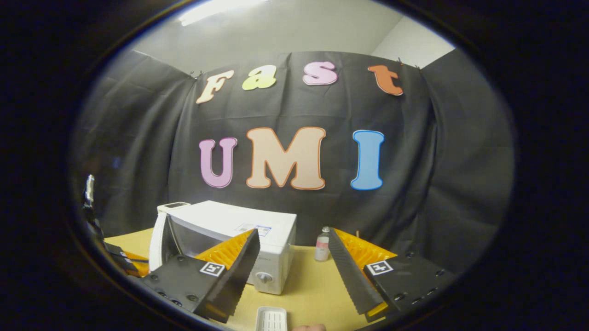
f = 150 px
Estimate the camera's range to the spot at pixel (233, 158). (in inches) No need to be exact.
28 in
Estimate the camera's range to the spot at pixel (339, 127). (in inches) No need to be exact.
25 in
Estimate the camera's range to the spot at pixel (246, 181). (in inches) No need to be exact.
27 in
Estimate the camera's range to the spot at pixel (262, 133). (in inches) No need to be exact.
27 in
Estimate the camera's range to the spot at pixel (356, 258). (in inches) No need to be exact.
3 in
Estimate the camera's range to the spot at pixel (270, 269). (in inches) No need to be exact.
10 in
